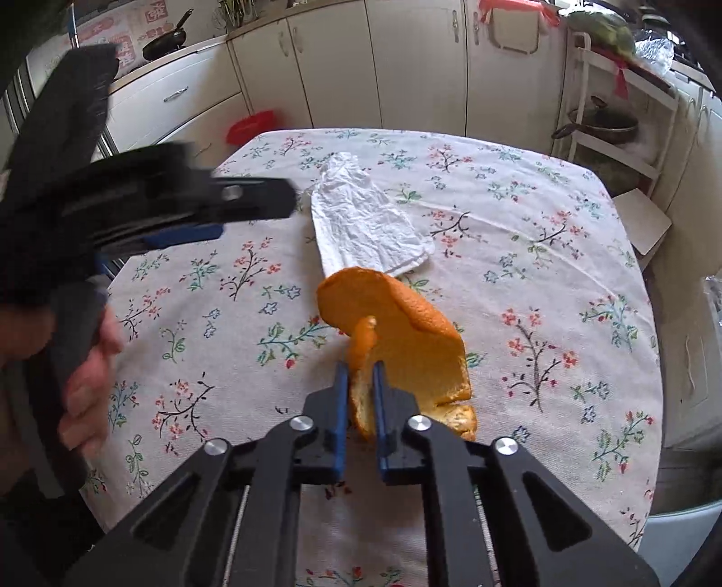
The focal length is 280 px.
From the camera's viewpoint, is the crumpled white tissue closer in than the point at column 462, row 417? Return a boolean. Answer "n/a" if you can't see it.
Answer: False
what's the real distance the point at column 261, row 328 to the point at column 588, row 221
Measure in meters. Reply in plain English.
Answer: The direct distance between the point at column 261, row 328 and the point at column 588, row 221 works out to 0.278 m.
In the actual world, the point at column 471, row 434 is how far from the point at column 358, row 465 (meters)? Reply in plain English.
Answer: In the real scene, the point at column 471, row 434 and the point at column 358, row 465 are separated by 0.052 m, point to point.
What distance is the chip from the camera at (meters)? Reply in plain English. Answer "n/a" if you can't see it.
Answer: n/a
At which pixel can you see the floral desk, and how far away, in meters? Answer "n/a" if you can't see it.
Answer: column 564, row 271, 0.155 m
